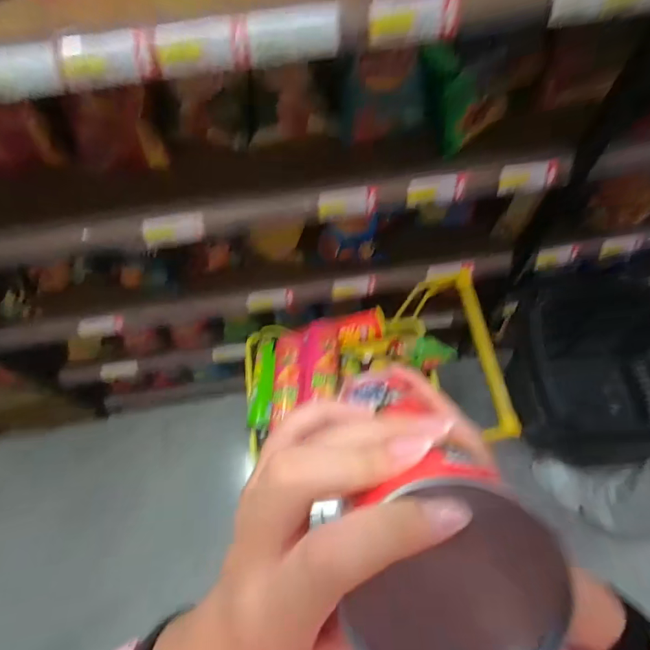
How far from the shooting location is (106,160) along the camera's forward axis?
0.675 metres

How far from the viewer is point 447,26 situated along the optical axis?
448 mm

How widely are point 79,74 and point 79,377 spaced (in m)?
0.951

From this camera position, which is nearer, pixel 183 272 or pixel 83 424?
pixel 183 272

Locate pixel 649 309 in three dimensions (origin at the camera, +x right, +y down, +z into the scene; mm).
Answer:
(894, -42, 1168)

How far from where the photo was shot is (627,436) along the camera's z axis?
1353 millimetres

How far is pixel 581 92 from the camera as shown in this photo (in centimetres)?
67.7

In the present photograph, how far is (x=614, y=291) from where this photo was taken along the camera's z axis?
1257 millimetres

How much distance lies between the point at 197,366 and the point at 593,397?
128.3cm

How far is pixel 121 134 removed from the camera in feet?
2.130

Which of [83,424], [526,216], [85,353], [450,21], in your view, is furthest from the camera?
[83,424]

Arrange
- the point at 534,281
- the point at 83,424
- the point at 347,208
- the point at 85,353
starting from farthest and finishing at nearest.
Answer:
the point at 83,424 > the point at 85,353 > the point at 534,281 > the point at 347,208

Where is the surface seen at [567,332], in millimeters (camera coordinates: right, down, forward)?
(809, 25, 1416)

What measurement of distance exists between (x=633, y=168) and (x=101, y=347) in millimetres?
1238

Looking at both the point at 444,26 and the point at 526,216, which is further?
the point at 526,216

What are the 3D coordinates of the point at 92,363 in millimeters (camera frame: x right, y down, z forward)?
(-635, 105, 1161)

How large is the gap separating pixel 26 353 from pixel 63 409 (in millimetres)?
329

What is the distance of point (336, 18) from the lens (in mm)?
430

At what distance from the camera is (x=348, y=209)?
68.5 cm

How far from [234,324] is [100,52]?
0.689 m

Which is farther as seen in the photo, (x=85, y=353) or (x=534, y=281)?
(x=85, y=353)

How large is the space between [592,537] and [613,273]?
2.478 feet

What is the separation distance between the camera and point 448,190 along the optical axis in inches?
26.84
